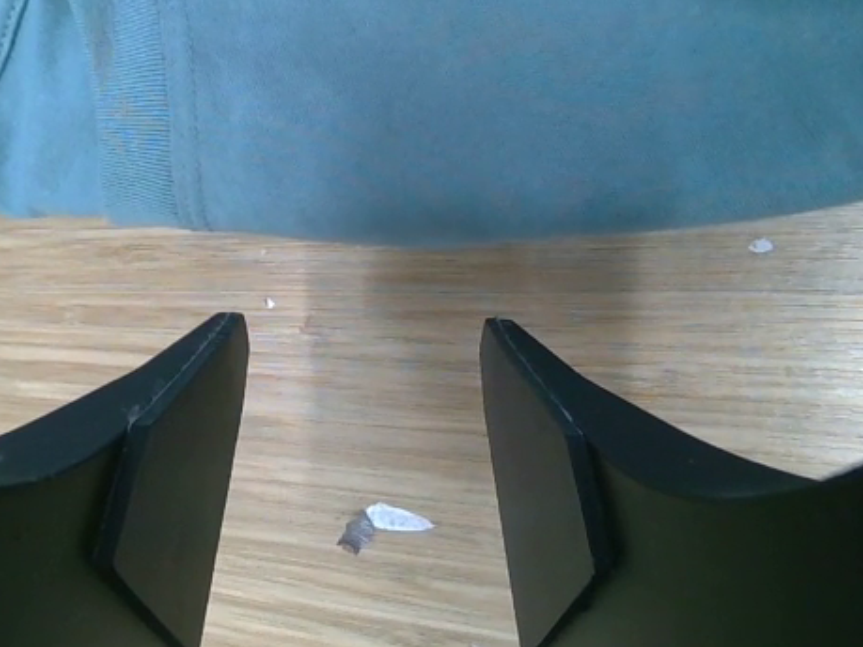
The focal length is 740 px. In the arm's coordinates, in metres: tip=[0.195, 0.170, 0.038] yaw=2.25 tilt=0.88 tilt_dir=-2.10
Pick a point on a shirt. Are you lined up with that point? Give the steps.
Shirt: at (427, 8)
Going straight down, the gripper lands at: (405, 321)
Error right in the image ≈ 0.008 m
Error up in the image ≈ 0.069 m
Image right, in the arm's axes = (cos(yaw), sin(yaw)) = (cos(2.25), sin(2.25)) = (-0.628, 0.778)
Image up, in the arm's axes = (-sin(yaw), cos(yaw)) = (-0.778, -0.628)
Move = error right * image right + error up * image up = 0.008 * (-0.628, 0.778) + 0.069 * (-0.778, -0.628) = (-0.059, -0.037) m
Goal = tip + move = (0.195, 0.170) + (-0.059, -0.037) = (0.136, 0.133) m
Distance to move = sqrt((-0.059)^2 + (-0.037)^2) = 0.070 m
Lined up (within 0.02 m)? 0.070 >= 0.02, so no
